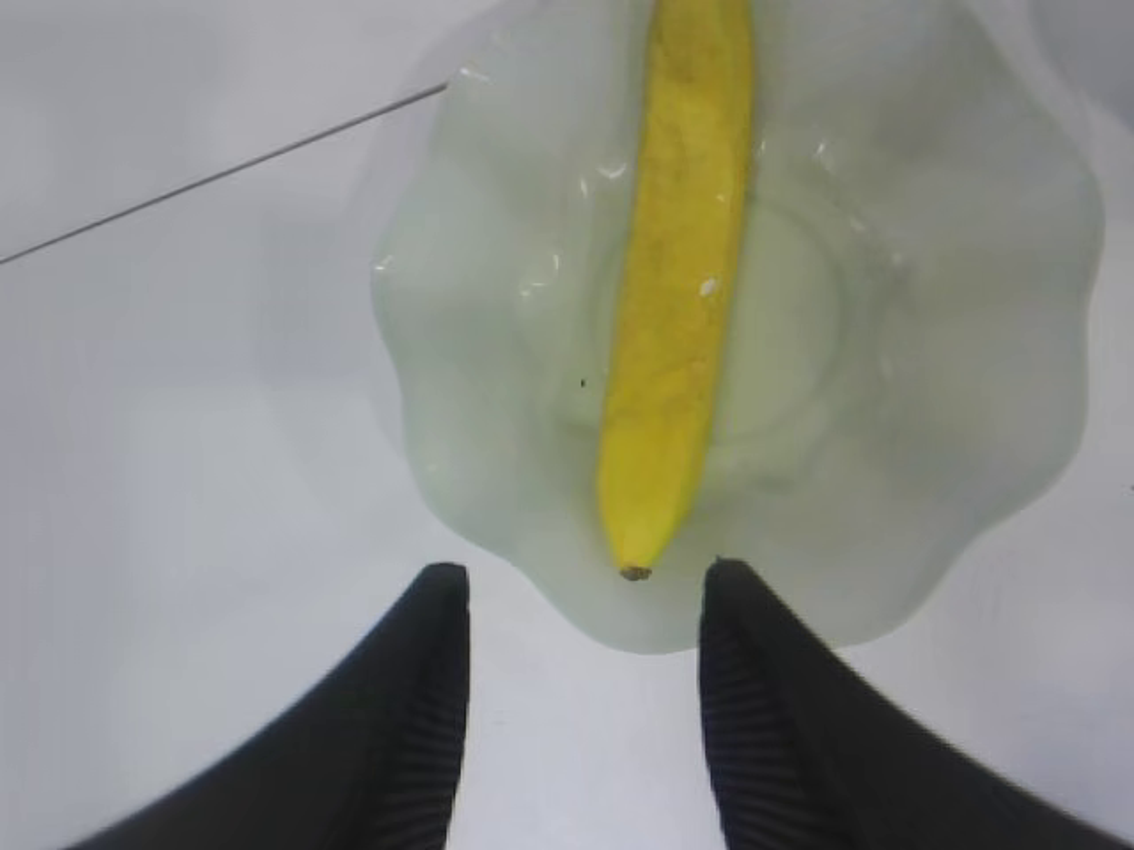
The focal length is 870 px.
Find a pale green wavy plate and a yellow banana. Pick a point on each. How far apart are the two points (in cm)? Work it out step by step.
Pale green wavy plate: at (922, 353), depth: about 29.3 cm
Yellow banana: at (675, 303), depth: about 28.5 cm
Gap across the image: about 8.5 cm
Depth gap = 29.3 - 28.5 = 0.8 cm
Distance = sqrt(gap across the image^2 + depth gap^2) = sqrt(8.5^2 + 0.8^2) = 8.5 cm
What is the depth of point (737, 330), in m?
0.314
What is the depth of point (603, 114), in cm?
29.7
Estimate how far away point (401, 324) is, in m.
0.283
